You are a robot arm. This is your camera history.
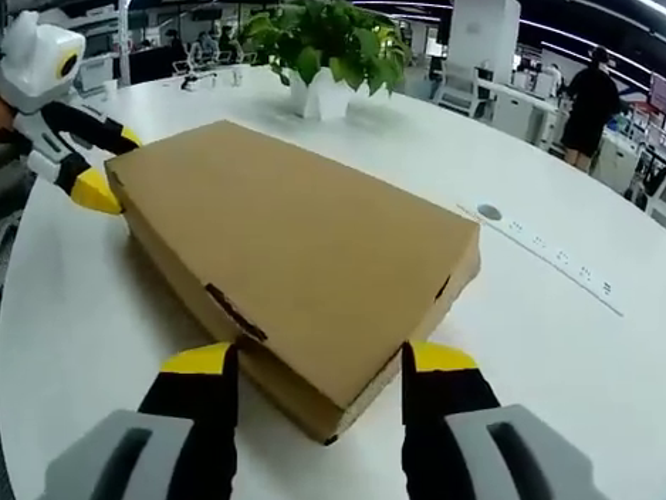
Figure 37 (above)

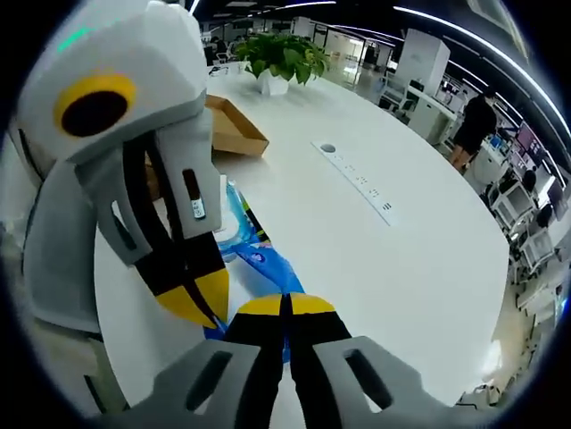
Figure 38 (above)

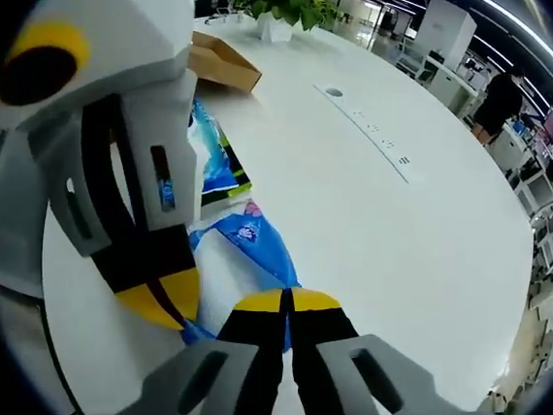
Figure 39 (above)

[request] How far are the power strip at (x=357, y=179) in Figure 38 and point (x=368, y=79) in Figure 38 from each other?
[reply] approx 537.0 centimeters
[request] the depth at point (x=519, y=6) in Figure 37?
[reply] 329.9 centimeters or so.
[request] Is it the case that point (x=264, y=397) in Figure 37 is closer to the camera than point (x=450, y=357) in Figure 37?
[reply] no
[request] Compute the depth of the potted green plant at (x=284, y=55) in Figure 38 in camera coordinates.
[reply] The depth is 49.5 centimeters.
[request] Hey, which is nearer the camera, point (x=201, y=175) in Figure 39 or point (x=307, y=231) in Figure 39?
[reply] Point (x=201, y=175) in Figure 39 is nearer.
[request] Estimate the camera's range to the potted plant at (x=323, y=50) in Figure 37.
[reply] Looks like 49.5 centimeters.
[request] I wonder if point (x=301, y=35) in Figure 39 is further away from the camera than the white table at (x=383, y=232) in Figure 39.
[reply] yes
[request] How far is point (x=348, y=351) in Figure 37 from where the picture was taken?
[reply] It's roughly 10.7 centimeters from the lens.
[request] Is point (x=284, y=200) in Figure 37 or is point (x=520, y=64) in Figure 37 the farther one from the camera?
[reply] Point (x=520, y=64) in Figure 37 is the farther one.
